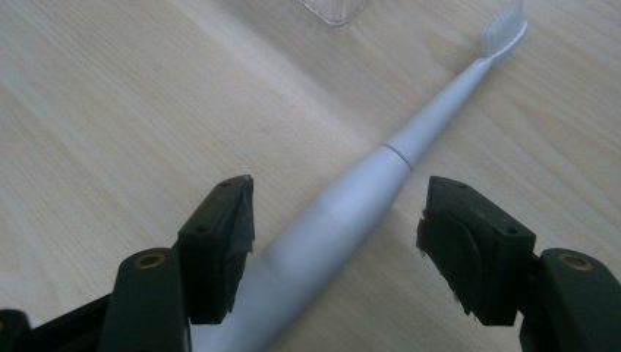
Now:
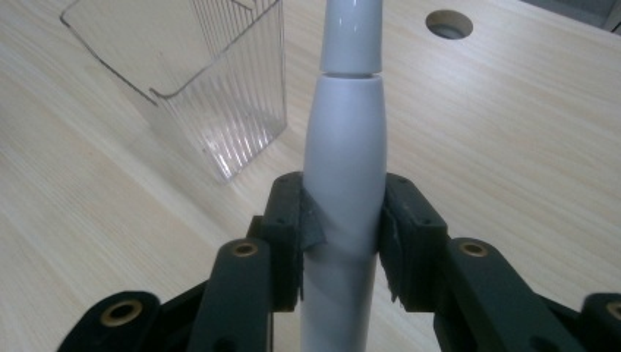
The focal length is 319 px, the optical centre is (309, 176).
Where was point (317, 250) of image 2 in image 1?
moved
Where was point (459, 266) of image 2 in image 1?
on the gripper
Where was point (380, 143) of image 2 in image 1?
moved
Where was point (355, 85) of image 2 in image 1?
moved
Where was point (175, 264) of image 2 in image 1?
[266, 155]
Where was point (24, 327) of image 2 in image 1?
[43, 236]
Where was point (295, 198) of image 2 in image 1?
on the gripper
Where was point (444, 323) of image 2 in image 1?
on the gripper
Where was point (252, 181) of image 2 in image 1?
[386, 23]
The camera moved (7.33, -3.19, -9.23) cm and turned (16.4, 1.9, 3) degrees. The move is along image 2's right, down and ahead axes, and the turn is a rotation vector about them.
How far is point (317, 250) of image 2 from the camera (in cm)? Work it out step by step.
Same point in image 1: it moved, so can't triangulate
Depth ≈ 9.3 cm
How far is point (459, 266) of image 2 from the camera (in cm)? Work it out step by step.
Same point in image 1: it moves with the camera, so can't triangulate
Depth ≈ 6.4 cm
